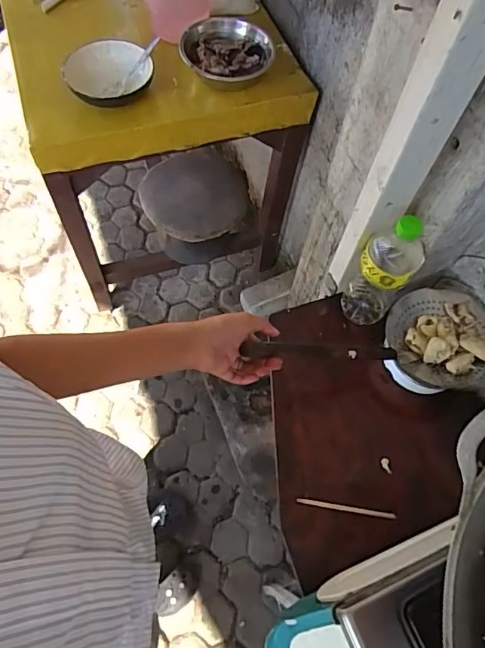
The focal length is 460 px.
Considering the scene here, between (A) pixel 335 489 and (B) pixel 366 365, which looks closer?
(A) pixel 335 489

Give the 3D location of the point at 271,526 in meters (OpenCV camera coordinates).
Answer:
(0.075, 0.543, 1.304)

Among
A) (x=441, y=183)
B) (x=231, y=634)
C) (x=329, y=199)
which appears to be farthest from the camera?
(x=231, y=634)

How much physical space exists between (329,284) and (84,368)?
1.585 feet

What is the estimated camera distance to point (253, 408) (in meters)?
1.394

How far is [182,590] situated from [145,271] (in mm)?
851

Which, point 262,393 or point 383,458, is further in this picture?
point 262,393

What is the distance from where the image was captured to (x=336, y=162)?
0.805m

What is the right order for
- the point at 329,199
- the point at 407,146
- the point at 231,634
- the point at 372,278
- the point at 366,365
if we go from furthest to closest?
1. the point at 231,634
2. the point at 329,199
3. the point at 366,365
4. the point at 372,278
5. the point at 407,146

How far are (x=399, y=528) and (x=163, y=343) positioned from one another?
0.430 meters

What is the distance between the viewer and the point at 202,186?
45.04 inches

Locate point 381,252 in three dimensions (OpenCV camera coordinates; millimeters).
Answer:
(190, -100, 633)

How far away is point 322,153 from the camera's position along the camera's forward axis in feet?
3.511

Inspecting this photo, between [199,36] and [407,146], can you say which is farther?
[199,36]

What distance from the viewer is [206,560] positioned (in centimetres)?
127.5

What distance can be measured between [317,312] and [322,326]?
0.027 meters

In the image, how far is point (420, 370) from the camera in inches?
27.53

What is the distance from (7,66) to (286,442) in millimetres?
2097

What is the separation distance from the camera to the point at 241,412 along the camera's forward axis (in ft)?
4.566

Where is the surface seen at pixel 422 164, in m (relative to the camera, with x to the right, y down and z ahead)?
(0.210, -0.188, 0.531)

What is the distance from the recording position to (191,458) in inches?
53.75

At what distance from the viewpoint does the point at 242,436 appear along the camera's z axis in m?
1.374

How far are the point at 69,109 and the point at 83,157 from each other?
9.3 cm
